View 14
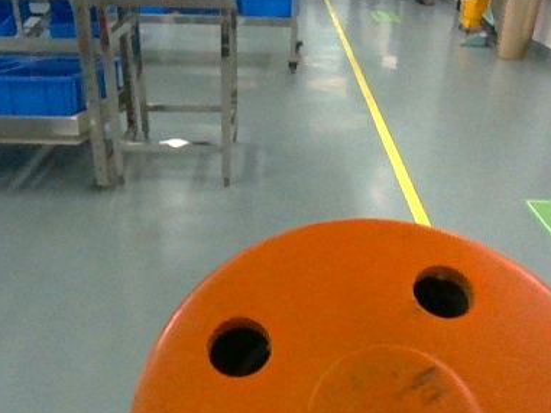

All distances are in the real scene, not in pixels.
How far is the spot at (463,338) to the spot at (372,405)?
0.6 inches
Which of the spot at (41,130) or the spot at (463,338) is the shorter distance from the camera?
The spot at (463,338)
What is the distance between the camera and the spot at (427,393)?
2.9 inches
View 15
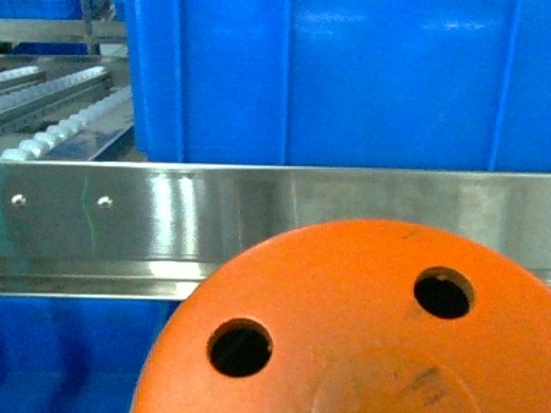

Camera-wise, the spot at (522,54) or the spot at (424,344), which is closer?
The spot at (424,344)
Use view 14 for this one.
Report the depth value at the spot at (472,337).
3.0 inches
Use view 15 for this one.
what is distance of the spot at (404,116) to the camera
14.7 inches
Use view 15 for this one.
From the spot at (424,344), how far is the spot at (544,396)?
0.6 inches
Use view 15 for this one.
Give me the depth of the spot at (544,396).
2.8 inches
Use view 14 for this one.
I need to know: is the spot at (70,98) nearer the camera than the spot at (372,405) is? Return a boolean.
False
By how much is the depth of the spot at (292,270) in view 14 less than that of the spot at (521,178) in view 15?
11.3 inches
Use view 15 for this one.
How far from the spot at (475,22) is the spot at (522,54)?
1.4 inches
